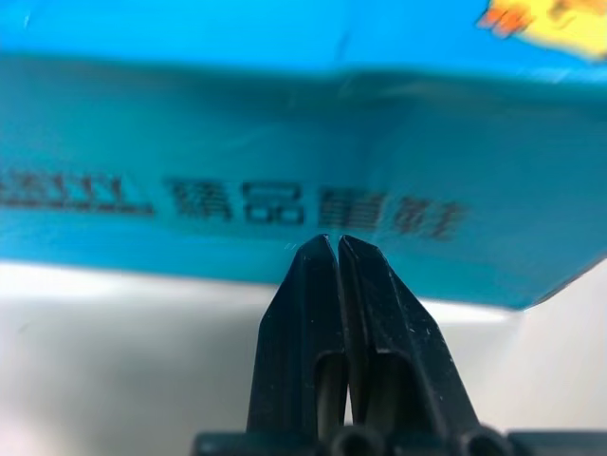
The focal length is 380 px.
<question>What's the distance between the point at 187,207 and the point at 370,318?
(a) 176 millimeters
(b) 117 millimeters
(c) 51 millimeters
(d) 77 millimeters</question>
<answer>c</answer>
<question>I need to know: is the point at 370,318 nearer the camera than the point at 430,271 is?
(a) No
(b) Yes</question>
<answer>b</answer>
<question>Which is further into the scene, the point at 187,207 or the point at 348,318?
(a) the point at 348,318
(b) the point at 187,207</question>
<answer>b</answer>
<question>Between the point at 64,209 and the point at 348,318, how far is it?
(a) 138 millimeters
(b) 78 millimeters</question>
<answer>b</answer>
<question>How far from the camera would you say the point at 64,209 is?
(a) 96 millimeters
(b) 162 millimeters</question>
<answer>a</answer>
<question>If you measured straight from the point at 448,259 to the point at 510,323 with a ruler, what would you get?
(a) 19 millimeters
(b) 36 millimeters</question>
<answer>b</answer>
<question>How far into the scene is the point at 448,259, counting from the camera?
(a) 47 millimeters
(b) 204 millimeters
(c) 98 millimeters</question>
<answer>c</answer>
